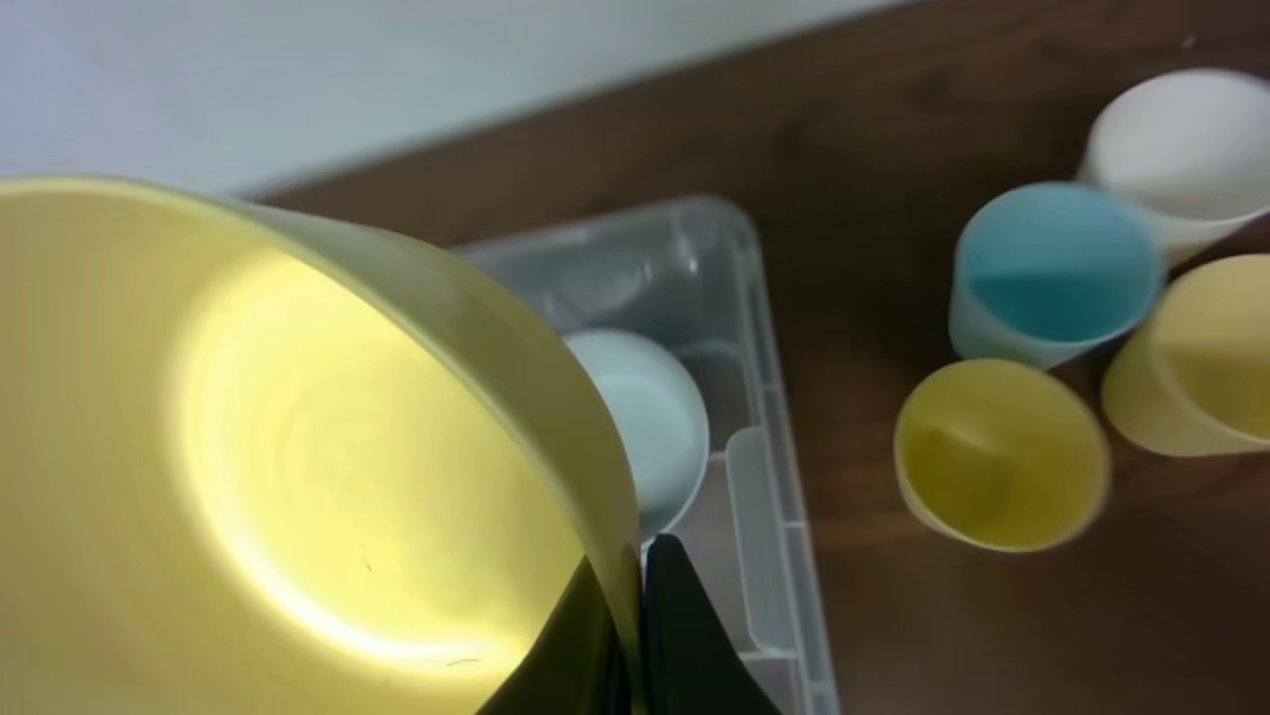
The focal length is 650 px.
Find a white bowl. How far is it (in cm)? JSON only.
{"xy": [645, 386], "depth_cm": 32.6}
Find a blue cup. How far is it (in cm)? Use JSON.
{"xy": [1060, 265], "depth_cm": 30.4}
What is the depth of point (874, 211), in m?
0.396
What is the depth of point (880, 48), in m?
0.432
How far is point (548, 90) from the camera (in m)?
0.466
